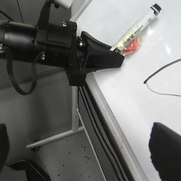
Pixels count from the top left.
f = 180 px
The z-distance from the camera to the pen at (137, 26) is 29.2 centimeters.
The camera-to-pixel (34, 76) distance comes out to 26.6 centimeters.
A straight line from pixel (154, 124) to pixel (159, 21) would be 22.2 centimeters long.
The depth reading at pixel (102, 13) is 37.2 centimeters.
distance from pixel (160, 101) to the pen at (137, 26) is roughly 12.0 centimeters
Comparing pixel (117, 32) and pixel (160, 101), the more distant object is pixel (117, 32).
